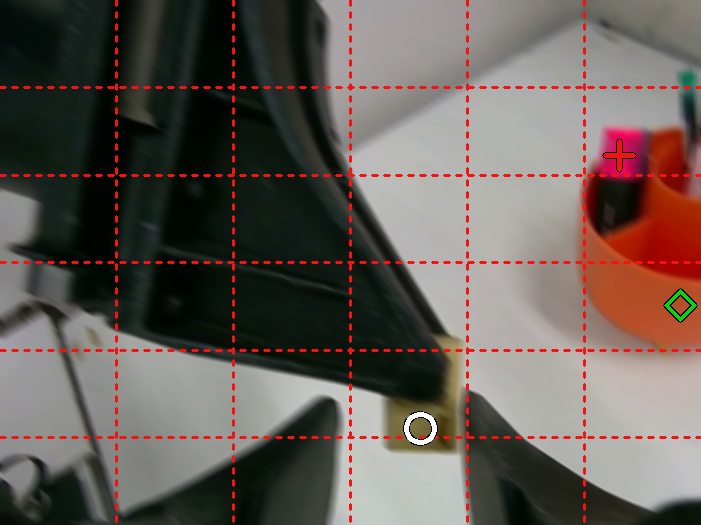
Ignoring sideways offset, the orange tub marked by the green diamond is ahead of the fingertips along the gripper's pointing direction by 15.1 centimetres.
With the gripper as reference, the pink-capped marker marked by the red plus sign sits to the right.
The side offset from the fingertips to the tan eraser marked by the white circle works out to 0.6 centimetres right.
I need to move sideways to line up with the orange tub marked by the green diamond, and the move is 16.9 centimetres right.
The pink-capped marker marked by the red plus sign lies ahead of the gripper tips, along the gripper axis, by 24.9 centimetres.
